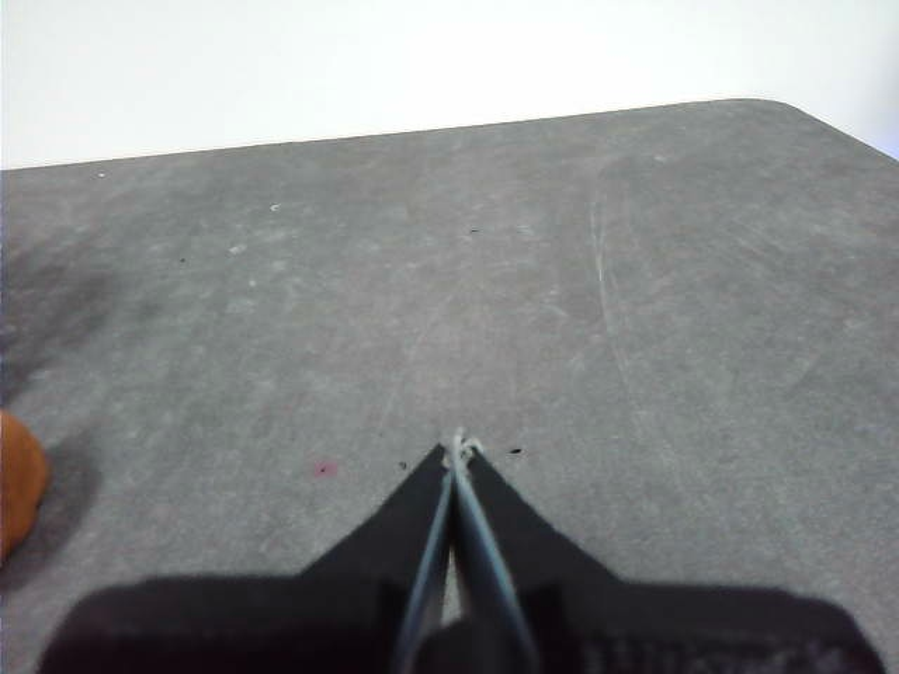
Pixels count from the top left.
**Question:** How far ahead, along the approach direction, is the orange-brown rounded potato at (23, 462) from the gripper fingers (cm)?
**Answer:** 11.2

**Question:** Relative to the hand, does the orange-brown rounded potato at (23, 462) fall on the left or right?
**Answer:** left

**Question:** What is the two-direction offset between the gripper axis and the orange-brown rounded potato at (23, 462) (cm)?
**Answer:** 18.2 to the left; 7.3 down

